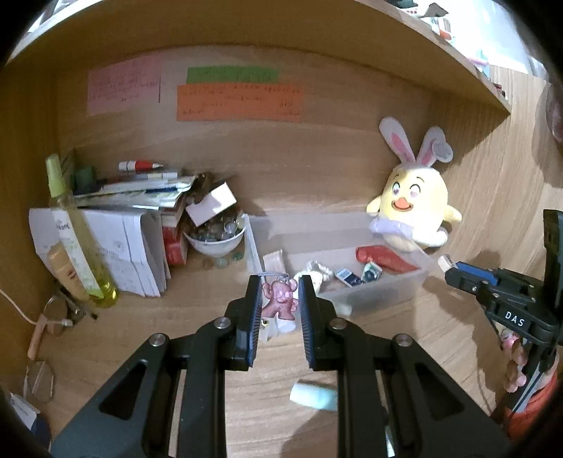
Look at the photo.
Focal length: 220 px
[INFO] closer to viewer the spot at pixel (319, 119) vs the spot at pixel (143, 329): The spot at pixel (143, 329)
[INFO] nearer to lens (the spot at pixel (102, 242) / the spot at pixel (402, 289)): The spot at pixel (102, 242)
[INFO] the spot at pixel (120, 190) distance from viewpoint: 9 inches
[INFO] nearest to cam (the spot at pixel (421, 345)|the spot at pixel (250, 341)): The spot at pixel (250, 341)
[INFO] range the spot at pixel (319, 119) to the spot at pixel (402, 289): 12 inches
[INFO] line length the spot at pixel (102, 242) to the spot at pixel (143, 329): 5 inches
